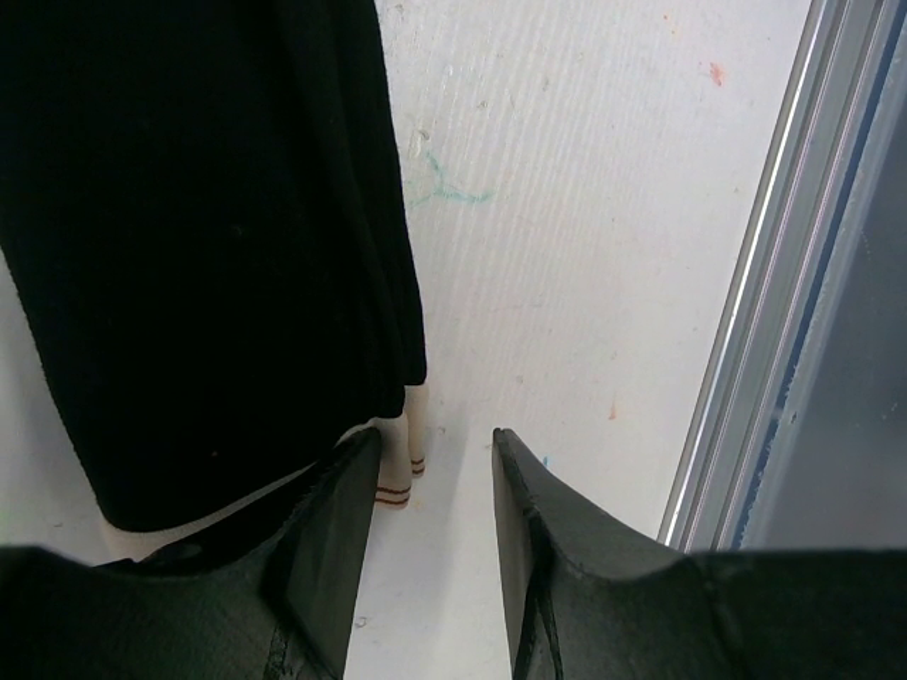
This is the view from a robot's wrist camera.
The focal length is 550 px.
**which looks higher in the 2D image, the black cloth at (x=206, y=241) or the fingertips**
The black cloth at (x=206, y=241) is higher in the 2D image.

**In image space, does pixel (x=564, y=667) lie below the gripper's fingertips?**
Yes.

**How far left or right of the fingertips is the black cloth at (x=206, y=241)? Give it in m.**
Around 0.043 meters left.

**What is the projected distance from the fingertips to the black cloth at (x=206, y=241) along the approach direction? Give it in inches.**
The black cloth at (x=206, y=241) is 0.3 inches ahead.

